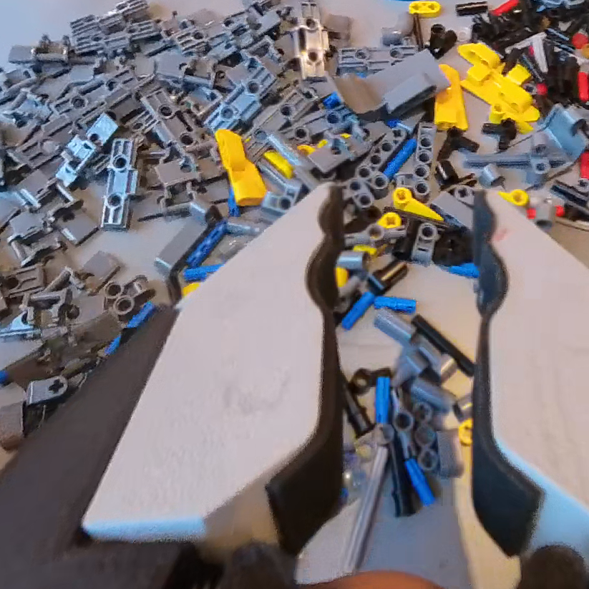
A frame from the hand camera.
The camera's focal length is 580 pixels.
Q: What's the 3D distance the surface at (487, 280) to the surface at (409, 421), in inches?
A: Looks like 4.4 inches.
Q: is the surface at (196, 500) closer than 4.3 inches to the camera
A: yes
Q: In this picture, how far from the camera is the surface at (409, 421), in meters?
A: 0.203 meters, roughly.
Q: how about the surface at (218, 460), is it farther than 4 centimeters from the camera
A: yes
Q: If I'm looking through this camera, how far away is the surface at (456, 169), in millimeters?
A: Estimated at 241 millimeters.
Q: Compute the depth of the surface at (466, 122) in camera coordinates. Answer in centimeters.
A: I'd say 24.4 centimeters.
